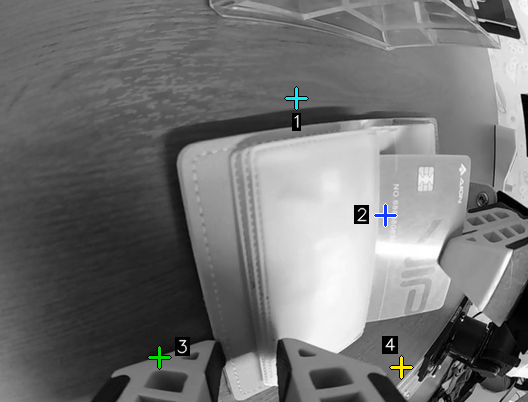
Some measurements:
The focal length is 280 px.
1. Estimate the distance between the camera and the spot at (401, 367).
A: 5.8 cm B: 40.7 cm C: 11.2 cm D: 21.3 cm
D
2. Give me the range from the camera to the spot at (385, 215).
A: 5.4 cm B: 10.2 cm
B
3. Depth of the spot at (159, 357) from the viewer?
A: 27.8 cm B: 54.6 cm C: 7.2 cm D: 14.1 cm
C
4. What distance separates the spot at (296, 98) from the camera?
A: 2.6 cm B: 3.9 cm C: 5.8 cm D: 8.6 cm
D
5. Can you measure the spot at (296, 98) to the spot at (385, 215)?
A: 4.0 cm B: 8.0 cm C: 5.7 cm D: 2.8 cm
C
